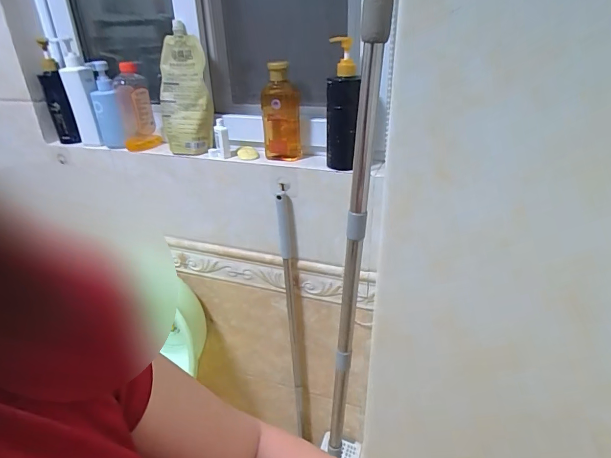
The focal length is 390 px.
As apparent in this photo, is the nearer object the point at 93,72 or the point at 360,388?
the point at 93,72

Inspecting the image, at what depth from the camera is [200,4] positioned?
695 mm

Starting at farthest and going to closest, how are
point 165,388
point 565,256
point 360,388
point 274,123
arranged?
point 360,388 > point 274,123 > point 565,256 > point 165,388

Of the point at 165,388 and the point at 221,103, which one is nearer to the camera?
the point at 165,388

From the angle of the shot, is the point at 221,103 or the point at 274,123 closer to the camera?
the point at 274,123

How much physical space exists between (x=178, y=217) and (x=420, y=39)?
2.022ft

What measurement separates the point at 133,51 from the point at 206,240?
2.060 ft

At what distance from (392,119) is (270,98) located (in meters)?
0.282

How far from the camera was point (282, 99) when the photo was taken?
0.679 meters

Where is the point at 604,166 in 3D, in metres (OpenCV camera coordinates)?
(0.314, -0.066, 0.406)

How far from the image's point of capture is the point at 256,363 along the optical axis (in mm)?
971

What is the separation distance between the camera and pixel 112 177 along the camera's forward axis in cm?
83.4

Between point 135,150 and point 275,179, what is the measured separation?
30.5cm

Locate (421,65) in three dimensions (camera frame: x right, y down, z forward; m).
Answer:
(0.125, -0.176, 0.416)

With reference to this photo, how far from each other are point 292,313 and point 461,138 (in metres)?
0.567

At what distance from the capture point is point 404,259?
0.547 metres

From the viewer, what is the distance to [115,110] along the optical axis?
0.754 metres

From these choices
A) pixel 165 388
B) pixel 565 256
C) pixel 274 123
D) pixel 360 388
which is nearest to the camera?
pixel 165 388

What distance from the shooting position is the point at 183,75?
694 millimetres

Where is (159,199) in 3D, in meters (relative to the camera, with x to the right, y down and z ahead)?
(-0.317, -0.063, 0.840)

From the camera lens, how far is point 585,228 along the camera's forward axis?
17.43 inches

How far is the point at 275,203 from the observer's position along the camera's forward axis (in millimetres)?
746

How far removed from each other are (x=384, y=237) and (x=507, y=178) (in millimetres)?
174
